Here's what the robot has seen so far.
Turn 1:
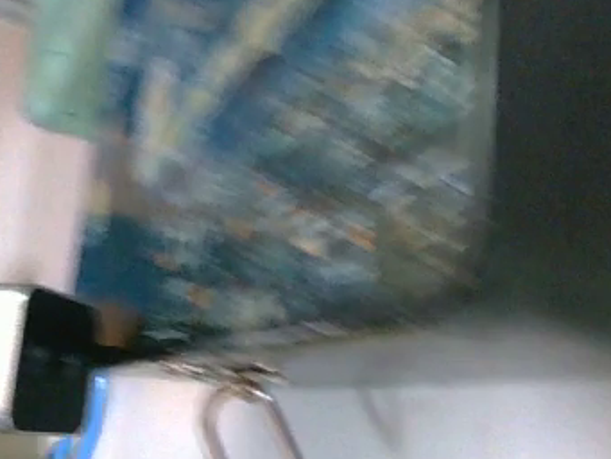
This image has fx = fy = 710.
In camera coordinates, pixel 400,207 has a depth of 0.115 m.
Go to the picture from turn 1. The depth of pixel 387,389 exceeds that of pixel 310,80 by 0.090 m.
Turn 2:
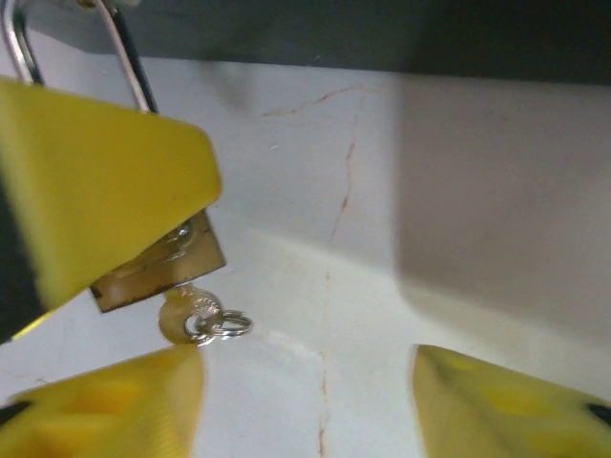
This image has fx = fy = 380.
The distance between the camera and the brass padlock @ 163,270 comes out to 0.082 m.
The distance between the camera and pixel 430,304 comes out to 0.101 m.
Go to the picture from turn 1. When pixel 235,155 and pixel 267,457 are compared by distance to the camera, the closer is pixel 235,155.
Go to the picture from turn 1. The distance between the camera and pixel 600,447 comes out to 0.165 m.
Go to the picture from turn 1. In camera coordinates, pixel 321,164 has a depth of 0.139 m.
